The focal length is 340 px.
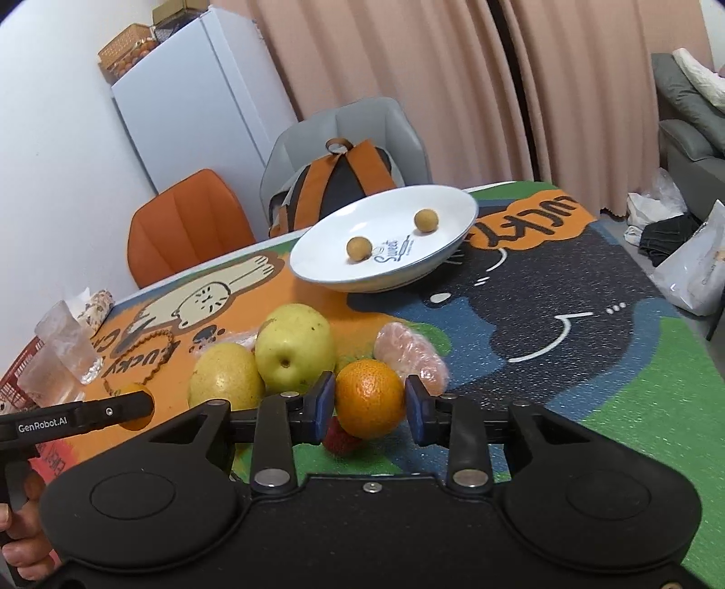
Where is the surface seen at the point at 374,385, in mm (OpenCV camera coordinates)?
(1, 35, 134)

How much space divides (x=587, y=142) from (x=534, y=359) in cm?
159.1

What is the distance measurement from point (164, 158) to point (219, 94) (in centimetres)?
33.4

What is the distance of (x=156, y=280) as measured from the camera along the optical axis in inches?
39.69

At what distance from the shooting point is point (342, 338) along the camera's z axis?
28.3 cm

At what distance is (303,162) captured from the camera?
84.8cm

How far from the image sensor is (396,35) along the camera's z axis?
1.089 metres

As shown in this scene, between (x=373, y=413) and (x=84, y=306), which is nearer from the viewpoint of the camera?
(x=373, y=413)

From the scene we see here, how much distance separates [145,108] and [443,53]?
1.206m

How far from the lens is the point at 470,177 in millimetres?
1436

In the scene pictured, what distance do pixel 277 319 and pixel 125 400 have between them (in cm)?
12.1

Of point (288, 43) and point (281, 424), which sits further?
point (288, 43)

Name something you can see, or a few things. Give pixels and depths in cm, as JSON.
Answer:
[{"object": "orange", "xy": [370, 399], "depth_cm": 13.1}, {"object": "plate", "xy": [385, 240], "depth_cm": 38.7}, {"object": "apple", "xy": [295, 349], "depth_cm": 20.7}, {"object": "strawberry", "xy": [342, 442], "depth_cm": 18.3}, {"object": "pear", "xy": [227, 383], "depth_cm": 20.4}]

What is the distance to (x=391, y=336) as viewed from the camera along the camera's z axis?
23.4cm

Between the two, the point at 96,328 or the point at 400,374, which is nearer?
the point at 400,374

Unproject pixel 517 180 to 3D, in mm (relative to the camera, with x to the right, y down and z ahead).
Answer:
(685, -560, 1411)

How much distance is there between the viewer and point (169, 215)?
3.361ft

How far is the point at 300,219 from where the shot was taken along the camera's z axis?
0.737 meters
